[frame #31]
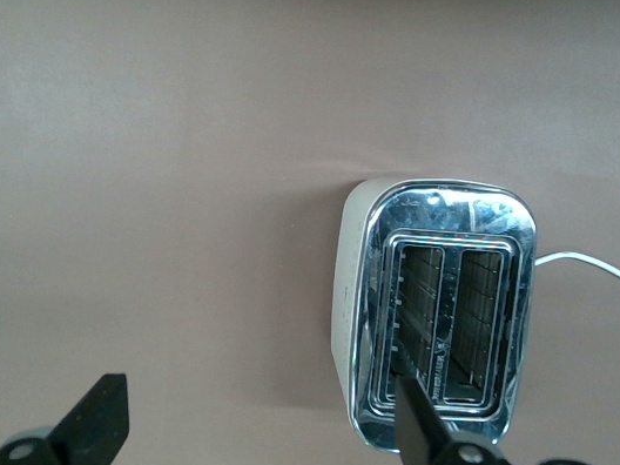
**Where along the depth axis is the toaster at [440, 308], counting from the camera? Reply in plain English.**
I'd say 0.397 m.

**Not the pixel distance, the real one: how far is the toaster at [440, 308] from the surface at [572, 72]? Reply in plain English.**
Estimated: 0.372 m.

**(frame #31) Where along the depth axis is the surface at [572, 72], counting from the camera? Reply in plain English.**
Its depth is about 0.558 m.

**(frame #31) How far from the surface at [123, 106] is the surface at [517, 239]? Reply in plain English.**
It's about 0.451 m.

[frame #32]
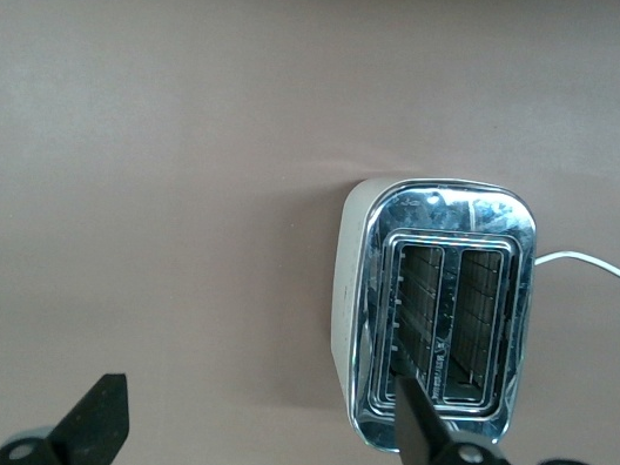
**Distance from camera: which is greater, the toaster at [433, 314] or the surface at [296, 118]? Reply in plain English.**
The surface at [296, 118] is deeper.

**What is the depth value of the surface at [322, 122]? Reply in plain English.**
Depth: 0.547 m.

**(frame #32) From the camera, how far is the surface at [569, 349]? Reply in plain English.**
About 0.604 m.

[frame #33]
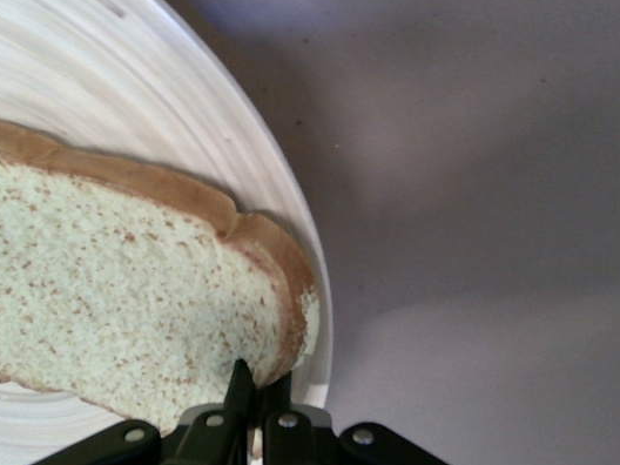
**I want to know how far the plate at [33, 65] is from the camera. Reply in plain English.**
About 0.135 m from the camera.

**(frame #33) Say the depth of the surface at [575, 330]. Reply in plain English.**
Its depth is about 0.211 m.

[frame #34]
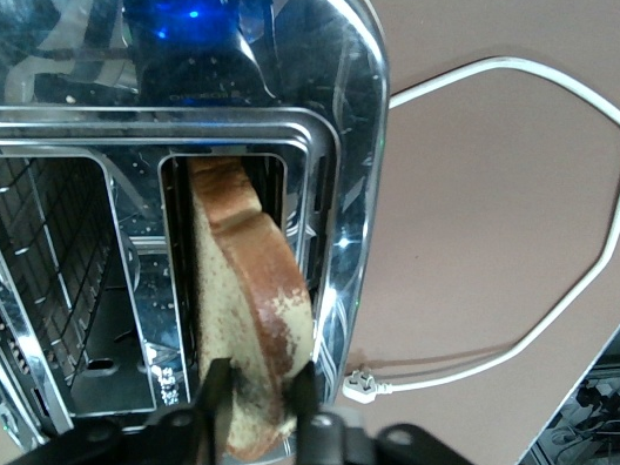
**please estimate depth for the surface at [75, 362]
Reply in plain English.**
Close to 0.207 m.

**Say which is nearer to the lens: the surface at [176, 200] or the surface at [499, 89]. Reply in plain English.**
Looks like the surface at [176, 200].

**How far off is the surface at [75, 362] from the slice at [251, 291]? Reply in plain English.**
Roughly 0.129 m in a straight line.

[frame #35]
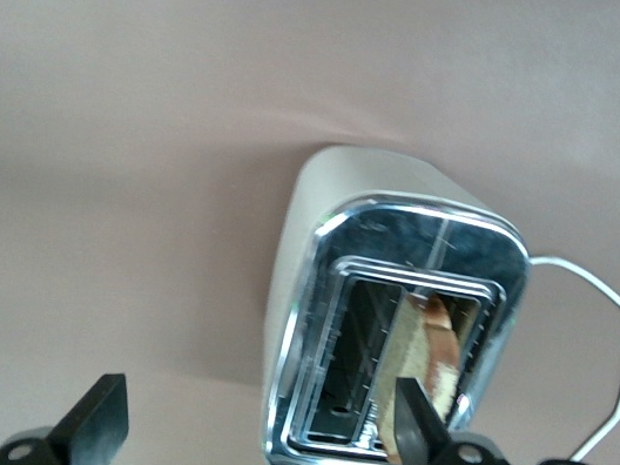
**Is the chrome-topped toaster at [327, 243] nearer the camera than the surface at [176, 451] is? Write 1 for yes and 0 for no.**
1

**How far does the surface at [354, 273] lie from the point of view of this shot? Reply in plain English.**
I'd say 0.289 m.

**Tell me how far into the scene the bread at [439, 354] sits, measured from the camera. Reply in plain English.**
Depth: 0.281 m.

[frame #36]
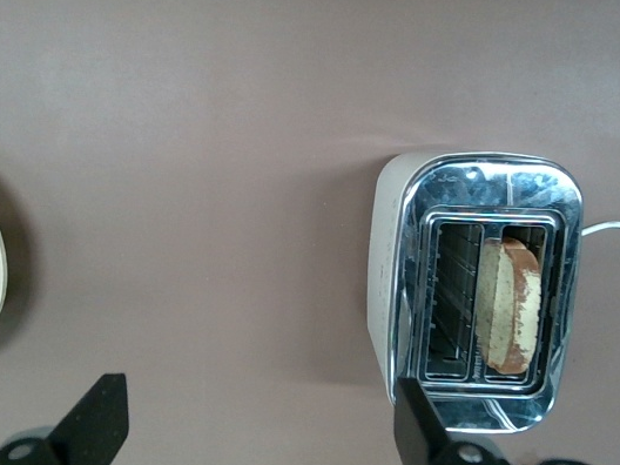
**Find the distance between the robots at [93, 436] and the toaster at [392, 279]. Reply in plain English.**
About 0.300 m apart.

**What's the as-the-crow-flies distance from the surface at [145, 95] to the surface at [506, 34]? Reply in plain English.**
My estimate is 0.427 m.

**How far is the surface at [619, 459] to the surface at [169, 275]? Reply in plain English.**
Close to 0.639 m.

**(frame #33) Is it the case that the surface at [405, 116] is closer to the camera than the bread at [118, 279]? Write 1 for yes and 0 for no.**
0

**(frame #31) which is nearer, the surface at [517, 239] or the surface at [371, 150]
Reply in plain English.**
The surface at [517, 239], I think.

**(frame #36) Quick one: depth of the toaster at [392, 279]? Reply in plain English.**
Somewhere near 0.393 m.

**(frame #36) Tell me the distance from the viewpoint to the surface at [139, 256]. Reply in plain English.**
Around 0.569 m.

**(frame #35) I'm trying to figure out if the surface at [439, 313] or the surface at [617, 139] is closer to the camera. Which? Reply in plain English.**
The closer one is the surface at [439, 313].

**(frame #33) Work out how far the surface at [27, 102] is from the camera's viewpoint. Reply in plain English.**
Close to 0.141 m.

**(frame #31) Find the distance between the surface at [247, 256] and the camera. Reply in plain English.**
Estimated at 0.564 m.

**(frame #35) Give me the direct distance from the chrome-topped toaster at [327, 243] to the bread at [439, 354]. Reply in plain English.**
They're about 0.096 m apart.

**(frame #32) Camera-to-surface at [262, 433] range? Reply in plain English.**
0.596 m or so.

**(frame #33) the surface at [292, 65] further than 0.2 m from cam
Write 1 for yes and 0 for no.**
0

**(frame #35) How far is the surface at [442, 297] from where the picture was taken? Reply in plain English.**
Roughly 0.321 m from the viewpoint.

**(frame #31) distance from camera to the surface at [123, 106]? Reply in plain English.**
I'd estimate 0.531 m.

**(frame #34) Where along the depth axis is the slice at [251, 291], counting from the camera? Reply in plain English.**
I'd say 0.128 m.

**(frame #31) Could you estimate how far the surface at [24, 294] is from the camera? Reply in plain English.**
The surface at [24, 294] sits about 0.554 m away.

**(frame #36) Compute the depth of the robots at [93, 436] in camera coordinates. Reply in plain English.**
It's about 0.123 m away.

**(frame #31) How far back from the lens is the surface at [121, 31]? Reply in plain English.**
Roughly 0.520 m.

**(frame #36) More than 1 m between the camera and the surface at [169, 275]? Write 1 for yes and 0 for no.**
0

